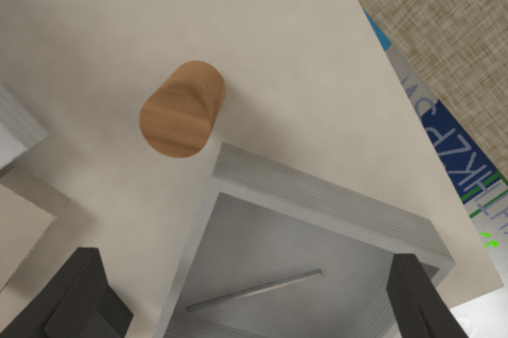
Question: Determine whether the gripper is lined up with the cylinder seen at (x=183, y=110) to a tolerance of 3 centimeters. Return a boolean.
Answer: False

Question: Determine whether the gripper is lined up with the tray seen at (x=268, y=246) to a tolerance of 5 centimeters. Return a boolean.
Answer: True

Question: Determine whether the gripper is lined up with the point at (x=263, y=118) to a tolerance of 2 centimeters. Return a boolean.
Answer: False

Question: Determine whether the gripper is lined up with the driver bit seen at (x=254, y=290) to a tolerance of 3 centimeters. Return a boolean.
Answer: False

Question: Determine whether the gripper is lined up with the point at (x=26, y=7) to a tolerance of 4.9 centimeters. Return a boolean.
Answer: False

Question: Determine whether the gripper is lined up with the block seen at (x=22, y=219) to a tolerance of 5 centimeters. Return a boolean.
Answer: False

